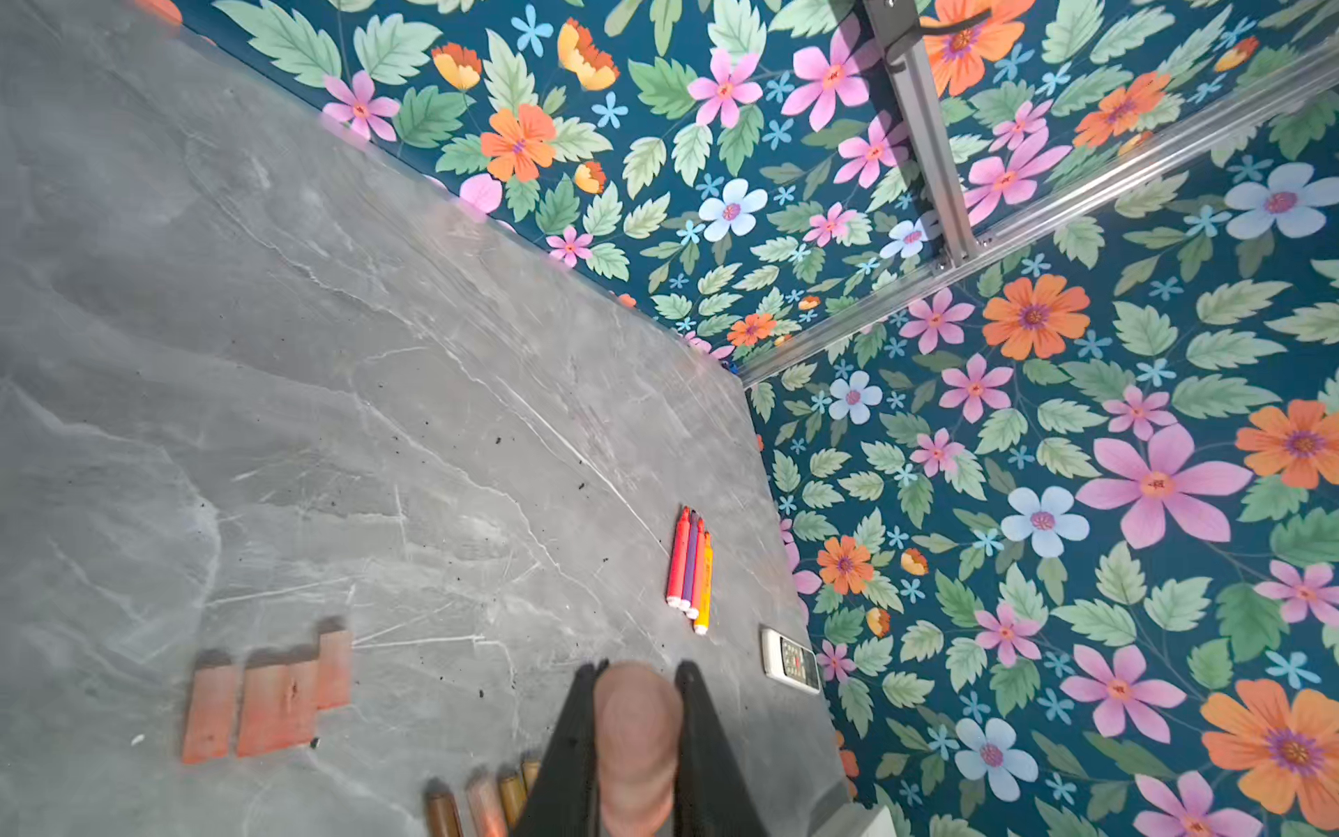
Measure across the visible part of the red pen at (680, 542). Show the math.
True span: about 11.5 cm
Edge pixels: (673, 606), (684, 507)
Apparent span = sqrt((684 - 673)^2 + (606 - 507)^2) = 100 px
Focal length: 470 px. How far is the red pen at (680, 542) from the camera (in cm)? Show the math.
Depth = focal length * true span / apparent span = 470 * 11.5 / 100 = 54.0 cm
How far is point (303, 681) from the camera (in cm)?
24.3
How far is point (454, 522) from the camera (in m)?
0.351
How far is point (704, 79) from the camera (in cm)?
44.5
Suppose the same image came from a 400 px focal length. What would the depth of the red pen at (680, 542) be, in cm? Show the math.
Depth = focal length * true span / apparent span = 400 * 11.5 / 100 = 46.0 cm
